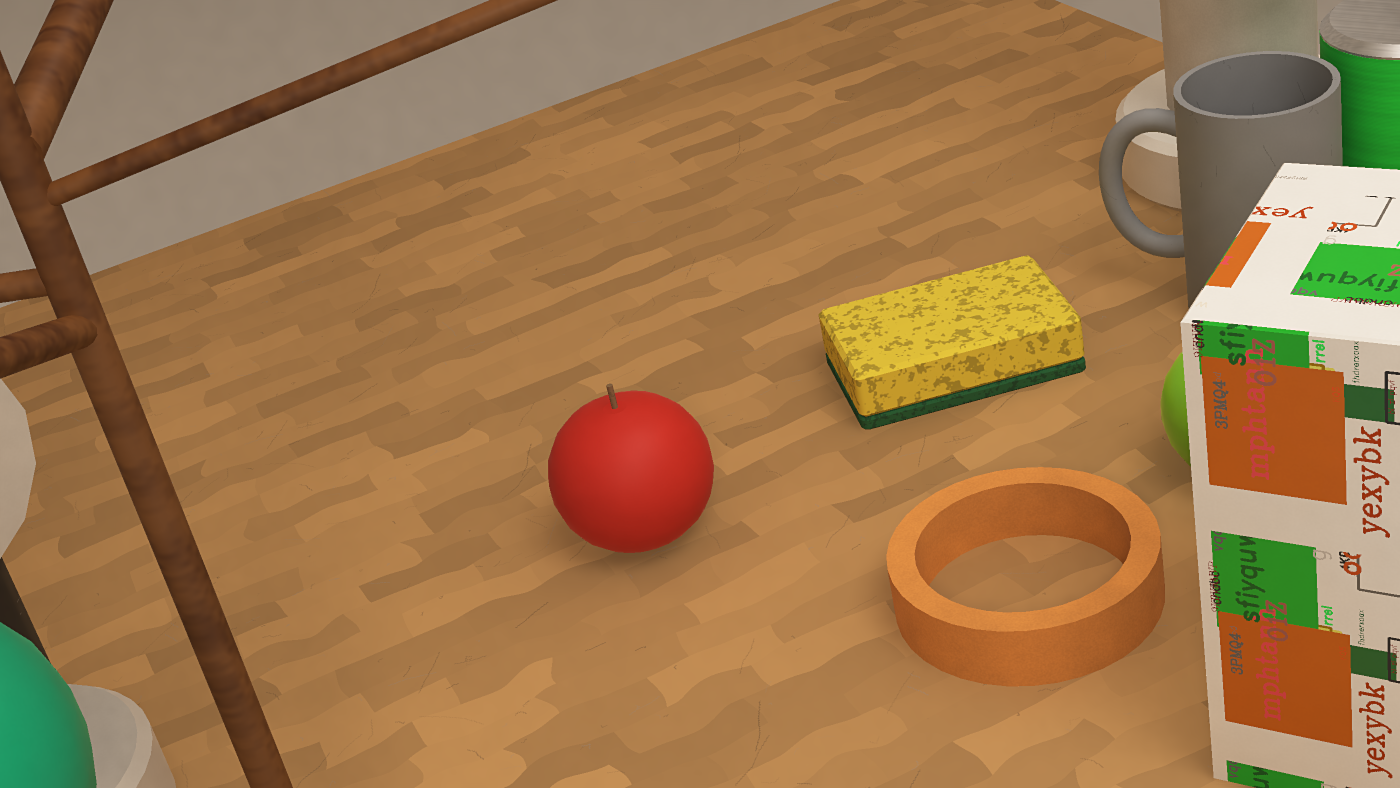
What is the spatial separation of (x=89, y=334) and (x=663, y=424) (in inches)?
13.70

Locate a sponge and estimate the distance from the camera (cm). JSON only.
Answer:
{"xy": [951, 341], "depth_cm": 81.4}

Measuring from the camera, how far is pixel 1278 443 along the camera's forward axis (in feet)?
1.746

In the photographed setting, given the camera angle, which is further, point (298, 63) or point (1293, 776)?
point (298, 63)

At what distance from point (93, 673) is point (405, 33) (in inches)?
122.50

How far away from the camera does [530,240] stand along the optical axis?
1.038 meters

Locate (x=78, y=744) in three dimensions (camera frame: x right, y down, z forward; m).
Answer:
(-0.103, 0.058, 0.325)

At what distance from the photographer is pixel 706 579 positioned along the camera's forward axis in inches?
29.59

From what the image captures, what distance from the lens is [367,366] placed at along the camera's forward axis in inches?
37.49

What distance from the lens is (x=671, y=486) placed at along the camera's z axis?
74.3cm

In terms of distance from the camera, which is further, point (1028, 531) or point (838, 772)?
point (1028, 531)

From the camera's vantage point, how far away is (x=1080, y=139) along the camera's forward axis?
1.016 meters

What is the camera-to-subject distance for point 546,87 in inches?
133.16

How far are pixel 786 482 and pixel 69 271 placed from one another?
42.1cm

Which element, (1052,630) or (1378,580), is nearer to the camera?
(1378,580)

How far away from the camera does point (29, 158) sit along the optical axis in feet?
1.329

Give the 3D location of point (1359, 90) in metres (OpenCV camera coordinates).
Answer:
(0.269, -0.124, 0.799)

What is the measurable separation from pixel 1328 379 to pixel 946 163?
20.60 inches
